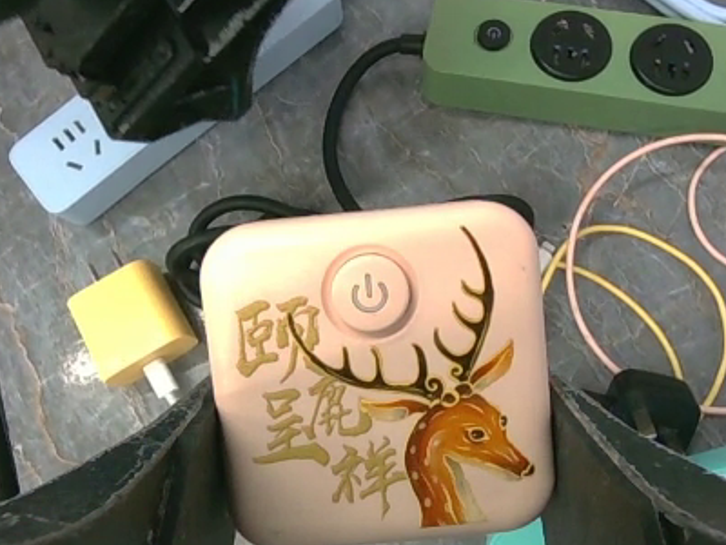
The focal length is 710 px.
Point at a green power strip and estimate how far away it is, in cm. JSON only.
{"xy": [705, 80], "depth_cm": 31.1}
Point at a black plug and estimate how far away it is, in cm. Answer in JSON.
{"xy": [650, 398], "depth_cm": 28.6}
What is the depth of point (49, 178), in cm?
32.6
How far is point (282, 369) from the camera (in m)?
0.117
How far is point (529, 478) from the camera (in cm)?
12.0
